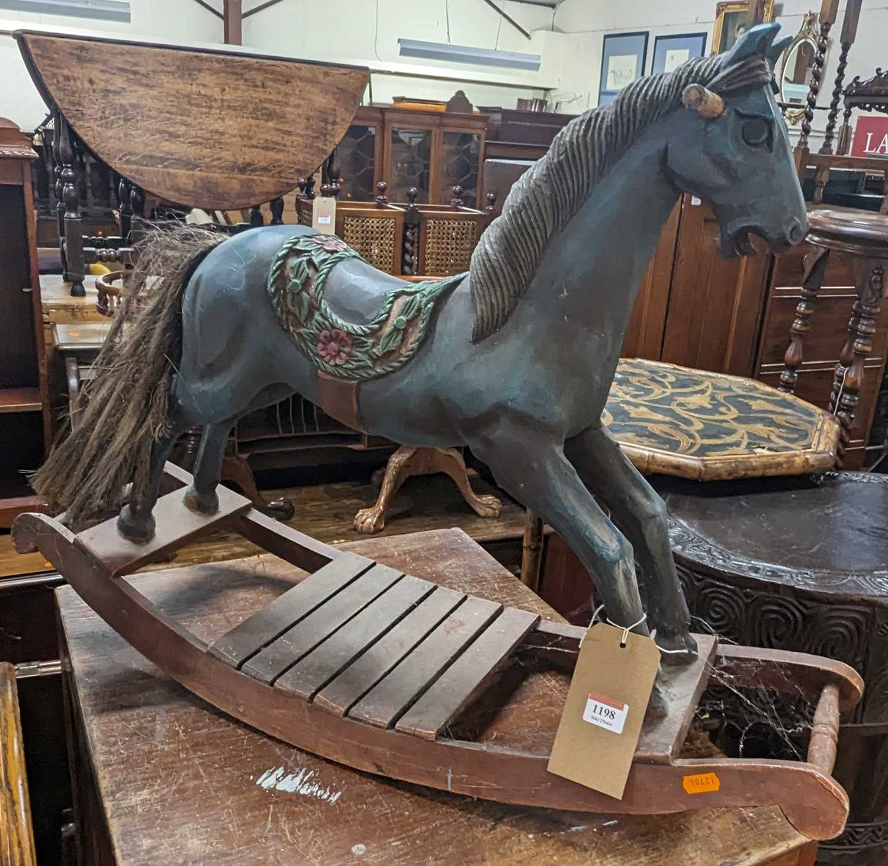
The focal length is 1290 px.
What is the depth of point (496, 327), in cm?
95.2
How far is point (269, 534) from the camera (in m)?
1.271
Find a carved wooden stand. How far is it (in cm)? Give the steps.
Position in the image: (430, 676)
Edge pixels: (19, 545), (840, 788)
Apparent size = √((840 − 19)² + (788 − 545)²) = 856 px
Physical size ≈ 71.2 cm
Distance = focal length × physical size / apparent size = 1290 × 71.2 / 856 = 107.3 cm
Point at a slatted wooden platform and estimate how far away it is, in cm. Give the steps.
Position in the image: (377, 644)
Edge pixels: (215, 641), (513, 649)
Apparent size = √((513 − 215)² + (649 − 641)²) = 298 px
Physical size ≈ 25.8 cm
Distance = focal length × physical size / apparent size = 1290 × 25.8 / 298 = 111.7 cm
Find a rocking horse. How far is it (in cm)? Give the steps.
Position in the image: (449, 391)
Edge pixels: (163, 664), (797, 186)
Apparent size = √((797 − 163)² + (664 − 186)²) = 794 px
Physical size ≈ 62.4 cm
Distance = focal length × physical size / apparent size = 1290 × 62.4 / 794 = 101.4 cm
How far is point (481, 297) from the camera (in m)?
0.952
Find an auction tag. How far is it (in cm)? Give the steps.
Position in the image: (605, 709)
Edge pixels: (586, 786), (621, 629)
Apparent size = √((621 − 586)² + (786 − 629)²) = 161 px
Physical size ≈ 12.0 cm
Distance = focal length × physical size / apparent size = 1290 × 12.0 / 161 = 96.1 cm
